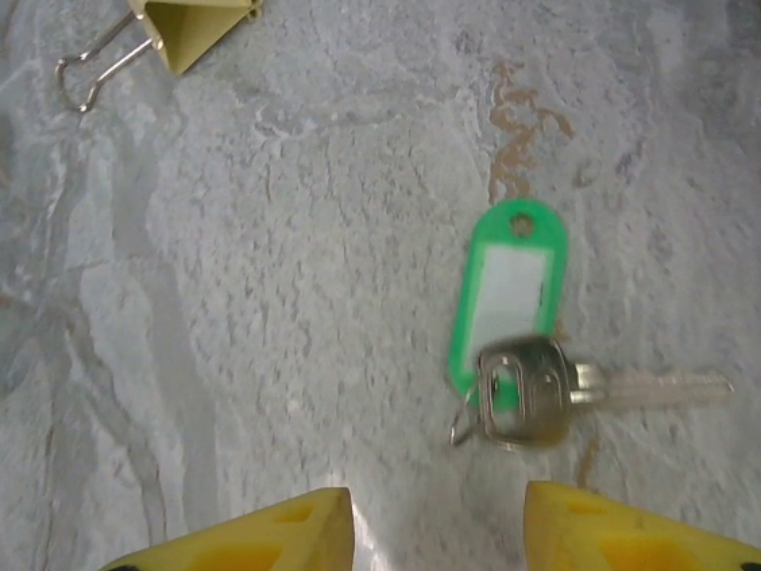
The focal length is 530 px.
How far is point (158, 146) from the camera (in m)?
0.154
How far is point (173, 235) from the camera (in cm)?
14.8
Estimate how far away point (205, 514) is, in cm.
13.4
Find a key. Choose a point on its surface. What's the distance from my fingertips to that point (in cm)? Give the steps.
Where the fingertips would meet: at (439, 510), depth: about 9.3 cm
Key: at (556, 388), depth: about 11.5 cm
Ahead = object depth - fingertip depth = 11.5 - 9.3 = 2.2 cm
Right of the fingertips: about 2.6 cm
Down from the fingertips: about -1.9 cm
Straight-line distance = sqrt(ahead^2 + right^2 + down^2) = sqrt(2.2^2 + 2.6^2 + (-1.9)^2) = 3.9 cm
